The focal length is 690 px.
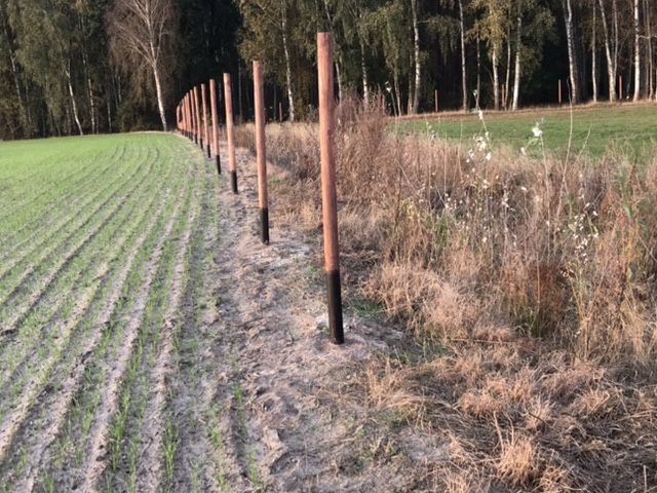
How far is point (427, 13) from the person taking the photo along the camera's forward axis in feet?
109

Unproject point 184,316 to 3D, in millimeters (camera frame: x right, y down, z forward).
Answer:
(-917, 445, 4411)

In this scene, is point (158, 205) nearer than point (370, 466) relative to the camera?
No

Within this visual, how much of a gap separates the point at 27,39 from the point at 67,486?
42.0 meters

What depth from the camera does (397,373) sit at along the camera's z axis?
327cm

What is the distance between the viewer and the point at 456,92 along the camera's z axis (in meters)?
38.2

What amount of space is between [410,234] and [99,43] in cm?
4063

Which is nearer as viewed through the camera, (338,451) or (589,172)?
(338,451)

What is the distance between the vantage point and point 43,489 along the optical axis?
2.54 m

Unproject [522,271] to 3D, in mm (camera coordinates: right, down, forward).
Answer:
(1178, 152, 4261)

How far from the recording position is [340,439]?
282 centimetres

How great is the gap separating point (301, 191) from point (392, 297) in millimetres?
4359

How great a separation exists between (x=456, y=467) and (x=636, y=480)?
644 mm

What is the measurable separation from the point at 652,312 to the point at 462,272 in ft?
3.93

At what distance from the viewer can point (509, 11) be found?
30239 millimetres

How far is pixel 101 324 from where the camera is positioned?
4313 millimetres

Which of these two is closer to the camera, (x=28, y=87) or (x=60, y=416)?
(x=60, y=416)

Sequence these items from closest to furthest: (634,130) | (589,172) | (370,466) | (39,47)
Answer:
(370,466) < (589,172) < (634,130) < (39,47)

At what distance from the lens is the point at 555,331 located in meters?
3.97

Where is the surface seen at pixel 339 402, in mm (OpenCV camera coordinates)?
(47, 691, 3112)

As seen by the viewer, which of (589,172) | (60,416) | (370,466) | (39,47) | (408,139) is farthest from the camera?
(39,47)

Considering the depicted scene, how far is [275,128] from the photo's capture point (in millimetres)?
13935

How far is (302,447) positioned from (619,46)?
1343 inches
